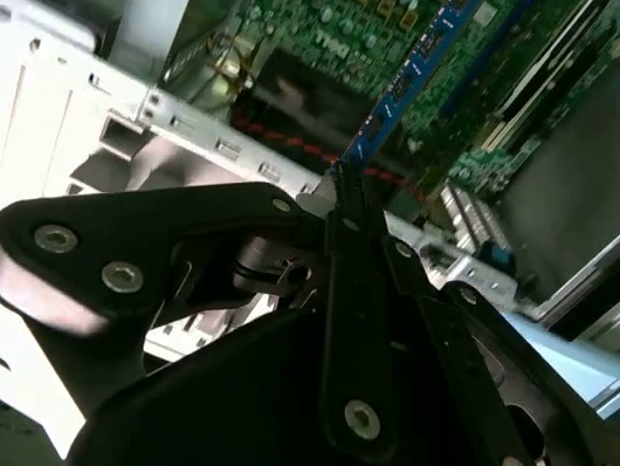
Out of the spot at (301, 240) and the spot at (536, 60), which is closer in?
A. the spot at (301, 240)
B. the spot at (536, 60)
A
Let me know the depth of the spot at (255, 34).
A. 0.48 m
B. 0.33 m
B
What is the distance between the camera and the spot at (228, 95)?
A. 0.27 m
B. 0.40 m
A
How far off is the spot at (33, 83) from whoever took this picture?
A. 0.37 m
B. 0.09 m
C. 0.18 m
A
